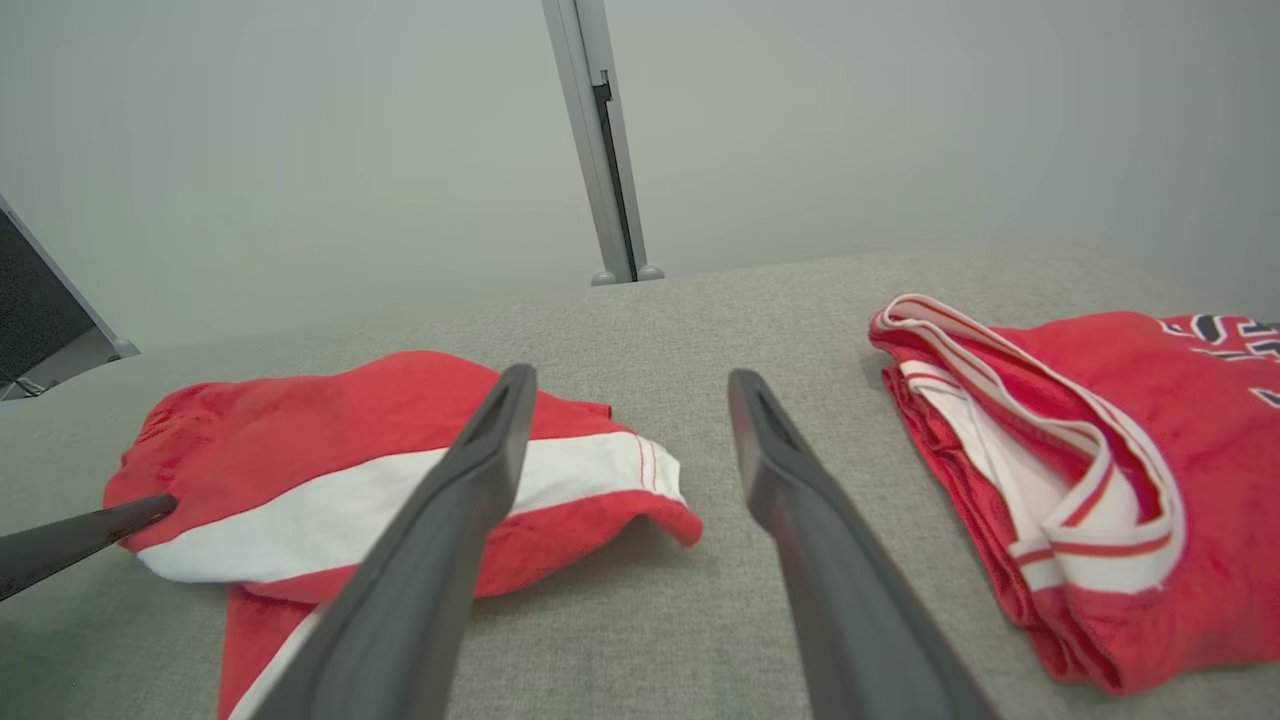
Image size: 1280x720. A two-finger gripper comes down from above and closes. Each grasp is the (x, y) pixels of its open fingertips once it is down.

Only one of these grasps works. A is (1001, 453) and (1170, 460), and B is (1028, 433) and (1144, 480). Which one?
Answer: A

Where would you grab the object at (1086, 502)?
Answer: [[1025, 454], [1140, 456]]

